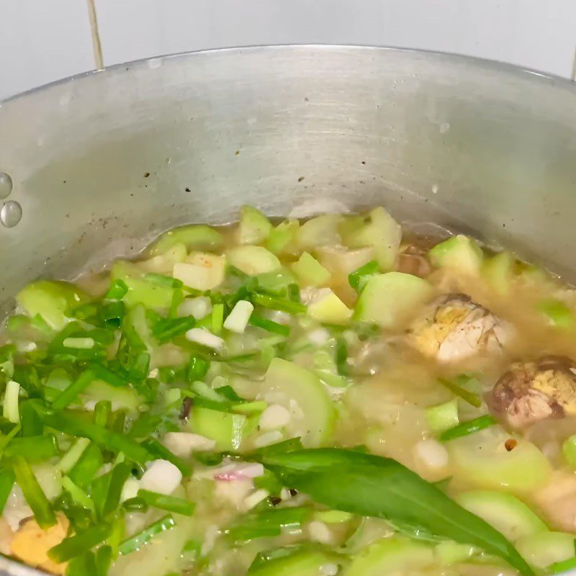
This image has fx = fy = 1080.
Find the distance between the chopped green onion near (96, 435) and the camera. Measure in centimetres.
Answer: 41.1 cm
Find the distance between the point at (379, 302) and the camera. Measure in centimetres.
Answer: 47.3 cm
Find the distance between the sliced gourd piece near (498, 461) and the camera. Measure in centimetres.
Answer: 41.0 cm
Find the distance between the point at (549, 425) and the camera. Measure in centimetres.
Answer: 42.6 cm
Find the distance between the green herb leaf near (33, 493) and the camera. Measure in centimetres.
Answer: 39.6 cm
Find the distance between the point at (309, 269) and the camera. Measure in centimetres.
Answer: 48.8 cm
